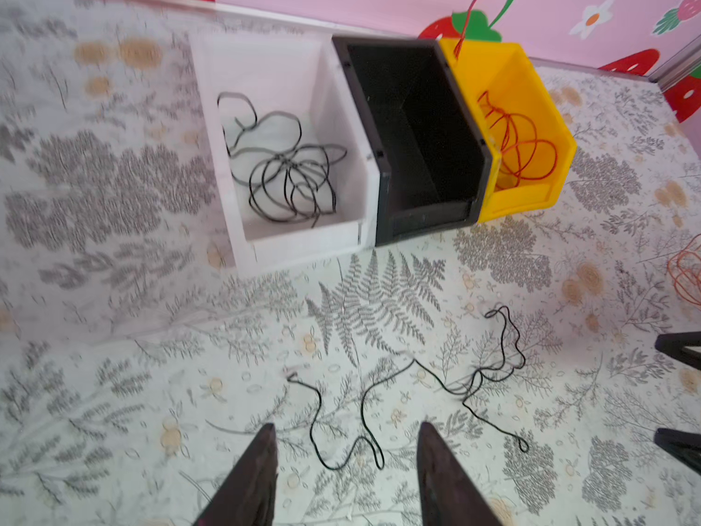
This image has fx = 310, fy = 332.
If this photo were printed and then turned round through a half circle, which side would the yellow bin at (493,66) be on, right or left? Answer in JSON.
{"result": "left"}
If each half of the frame held a separate inventory, which half's inventory, right or left, would contain the yellow bin at (493,66)? Answer in JSON.
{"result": "right"}
